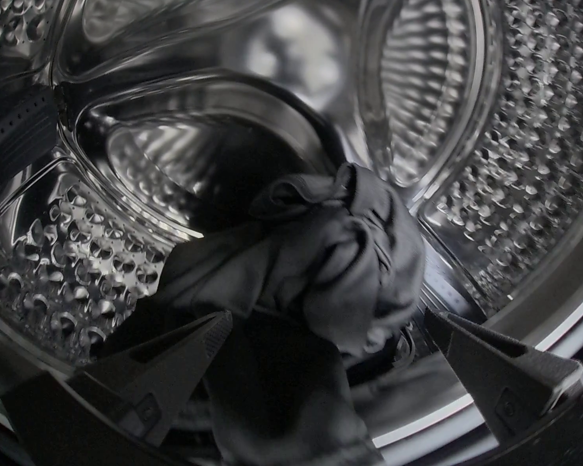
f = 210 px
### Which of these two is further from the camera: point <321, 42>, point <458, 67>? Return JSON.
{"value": "point <458, 67>"}

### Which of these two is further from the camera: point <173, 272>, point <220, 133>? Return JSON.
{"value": "point <220, 133>"}

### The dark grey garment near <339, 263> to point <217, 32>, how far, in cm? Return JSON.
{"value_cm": 19.5}

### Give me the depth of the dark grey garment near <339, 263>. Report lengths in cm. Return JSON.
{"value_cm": 14.0}

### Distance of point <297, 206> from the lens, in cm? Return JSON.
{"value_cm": 14.5}

